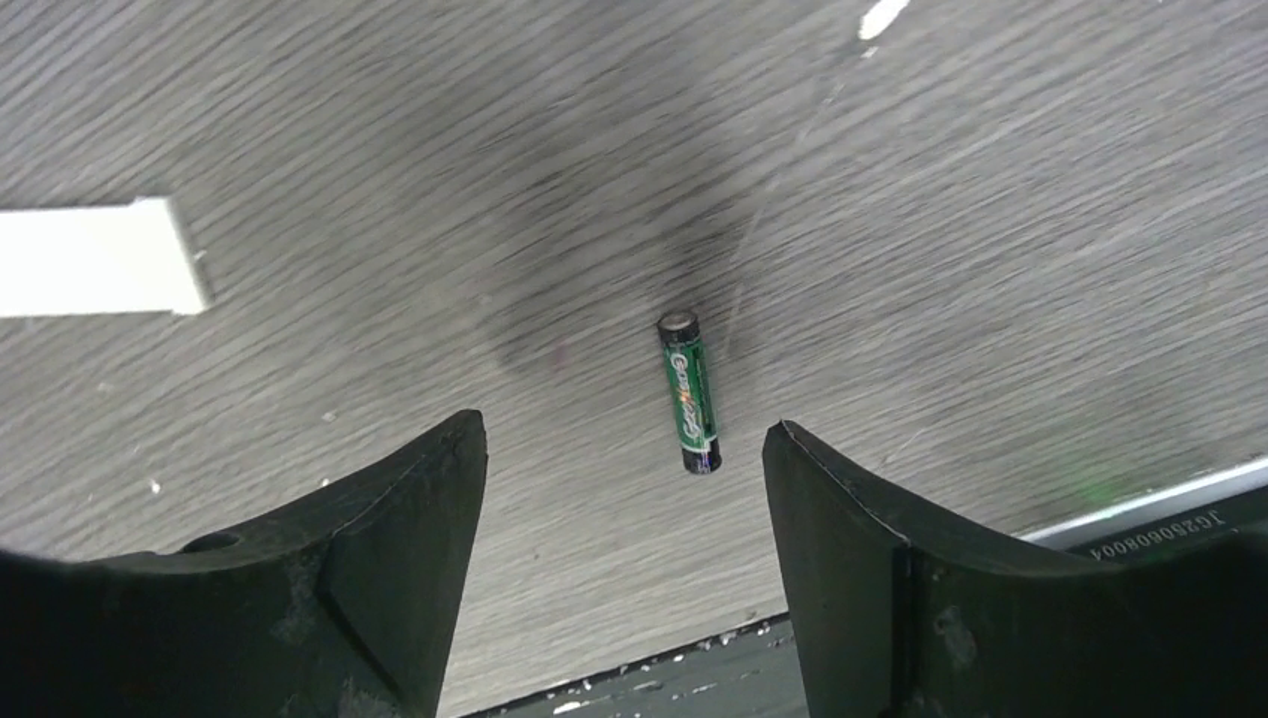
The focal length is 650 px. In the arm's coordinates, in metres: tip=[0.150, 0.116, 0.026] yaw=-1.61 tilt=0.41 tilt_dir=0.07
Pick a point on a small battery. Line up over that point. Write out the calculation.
Small battery: pixel (679, 325)
Going straight down, the gripper lands at: (629, 394)
Offset right in the picture: about 0.012 m
Offset up in the picture: about 0.020 m
Picture right, in the arm's axes = (cos(yaw), sin(yaw)) = (cos(-1.61), sin(-1.61)) = (-0.039, -0.999)
Picture up, in the arm's axes = (-sin(yaw), cos(yaw)) = (0.999, -0.039)
Move = offset right * picture right + offset up * picture up = 0.012 * (-0.039, -0.999) + 0.020 * (0.999, -0.039) = (0.020, -0.013) m
Goal = tip + move = (0.150, 0.116) + (0.020, -0.013) = (0.170, 0.103) m
Length of the move = sqrt(0.020^2 + (-0.013)^2) = 0.024 m
Already lined up (within 0.02 m)? 0.024 >= 0.02, so no
